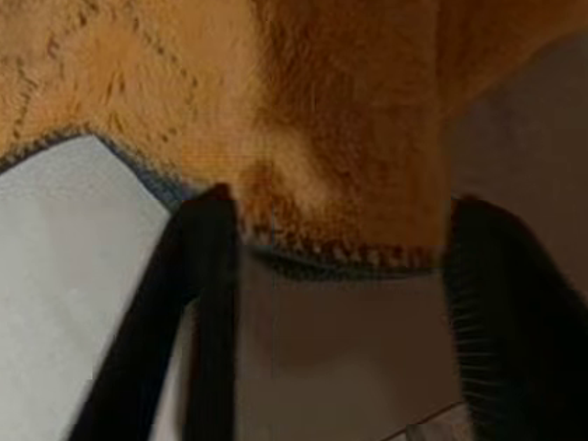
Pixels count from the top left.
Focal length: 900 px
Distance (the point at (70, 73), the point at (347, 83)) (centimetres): 6.1
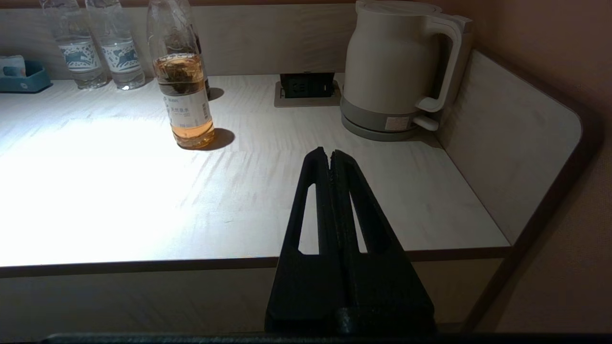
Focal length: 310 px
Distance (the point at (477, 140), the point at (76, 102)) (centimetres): 73.0
